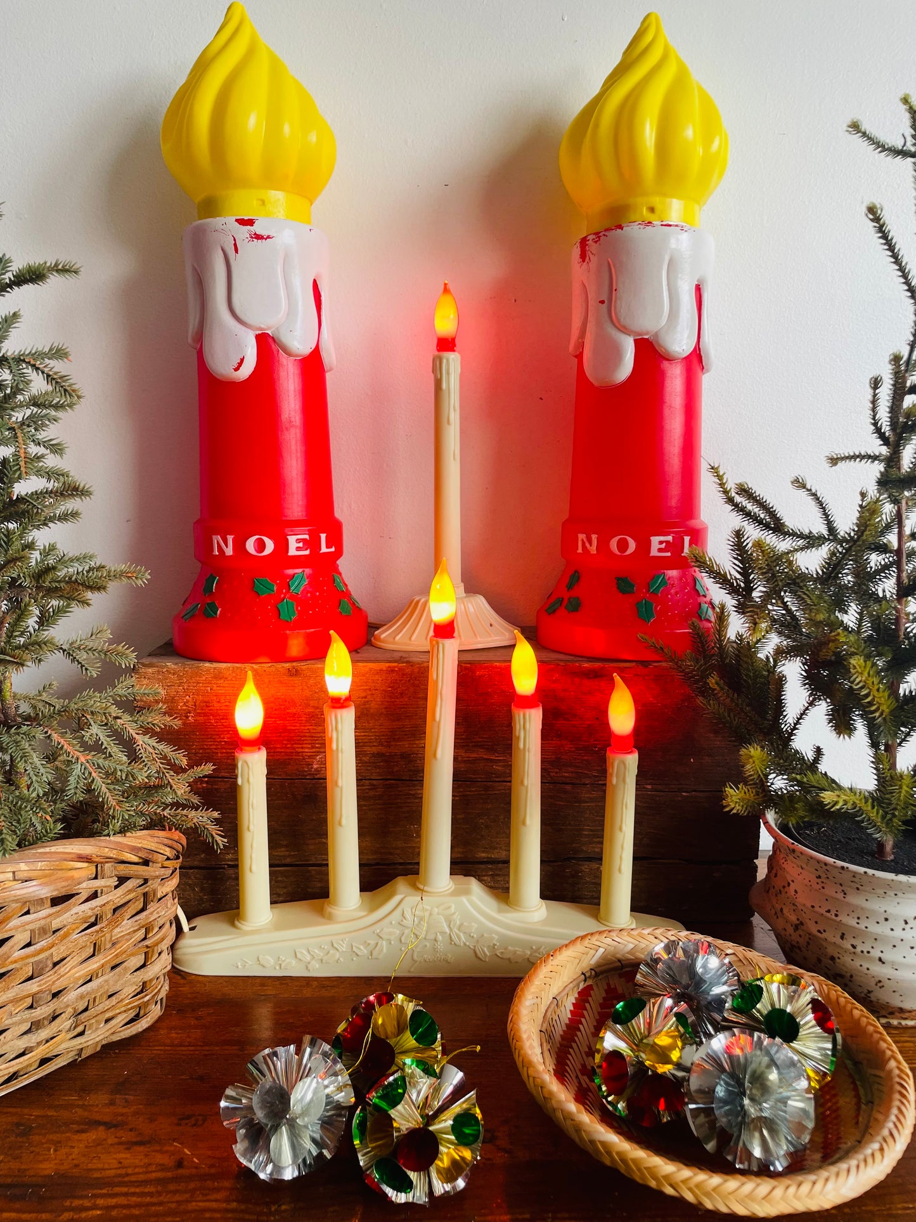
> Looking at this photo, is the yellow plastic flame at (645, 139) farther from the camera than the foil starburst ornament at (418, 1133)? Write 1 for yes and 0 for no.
1
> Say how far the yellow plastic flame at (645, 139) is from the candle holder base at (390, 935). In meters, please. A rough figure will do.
0.64 m
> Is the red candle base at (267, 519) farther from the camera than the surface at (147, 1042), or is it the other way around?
the red candle base at (267, 519)
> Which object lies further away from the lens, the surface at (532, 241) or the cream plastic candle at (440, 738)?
the surface at (532, 241)
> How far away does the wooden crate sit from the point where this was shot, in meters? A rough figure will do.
0.78 m
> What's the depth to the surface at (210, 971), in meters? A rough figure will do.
0.72 m
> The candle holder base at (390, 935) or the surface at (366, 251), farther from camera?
the surface at (366, 251)
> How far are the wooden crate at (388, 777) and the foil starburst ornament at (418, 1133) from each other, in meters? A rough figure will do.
0.30 m
